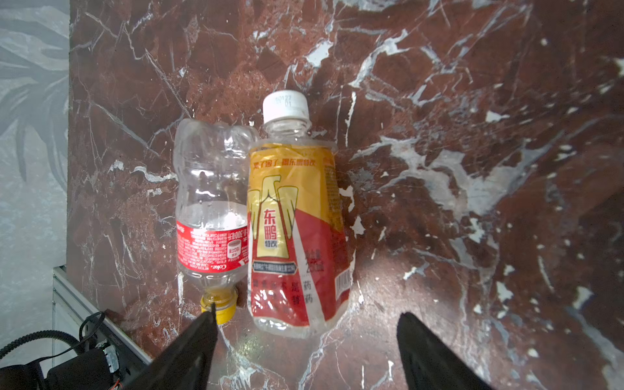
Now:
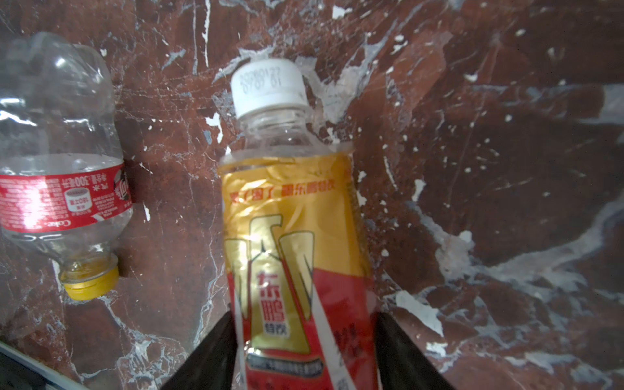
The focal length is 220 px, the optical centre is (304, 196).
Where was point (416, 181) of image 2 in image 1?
[580, 289]
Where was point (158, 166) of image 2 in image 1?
hidden
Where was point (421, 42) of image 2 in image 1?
[595, 154]
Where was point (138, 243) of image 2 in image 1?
hidden
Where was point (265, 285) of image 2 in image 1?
moved
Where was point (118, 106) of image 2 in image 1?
hidden
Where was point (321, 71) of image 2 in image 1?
[468, 165]
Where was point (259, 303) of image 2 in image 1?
moved
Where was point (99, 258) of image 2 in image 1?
[228, 290]
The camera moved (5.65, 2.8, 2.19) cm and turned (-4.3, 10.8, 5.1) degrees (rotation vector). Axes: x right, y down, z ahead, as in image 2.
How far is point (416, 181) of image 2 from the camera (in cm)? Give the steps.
Match in image 1: (580, 289)
Lens distortion: small
Without the rotation = (580, 289) rotated by (4.3, -10.8, -5.1) degrees = (493, 237)
Shift in x = 493 - 416 = 77 px
Pixels from centre = 493 - 304 = 189 px
Depth = (focal length * move right - pixels from centre * move ahead) / shift = (220 * 5.65 - 189 * 2.19) / 77 = (1243 - 413.91) / 77 = 829.09 / 77 = 10.8 cm
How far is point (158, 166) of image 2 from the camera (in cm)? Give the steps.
Match in image 1: hidden, so can't triangulate
Estimated depth ≈ 15.7 cm
